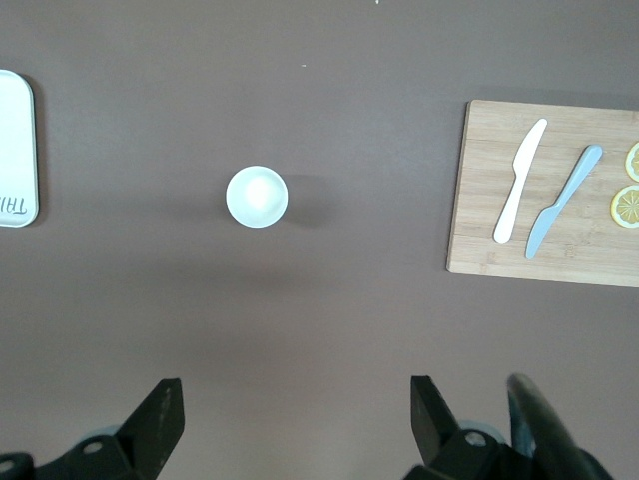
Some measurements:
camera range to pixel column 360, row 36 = 51.6 cm
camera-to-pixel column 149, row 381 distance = 61.1 cm
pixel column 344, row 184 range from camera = 54.9 cm
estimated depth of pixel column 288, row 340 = 59.1 cm
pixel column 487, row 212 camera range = 53.7 cm
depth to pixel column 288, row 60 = 52.4 cm
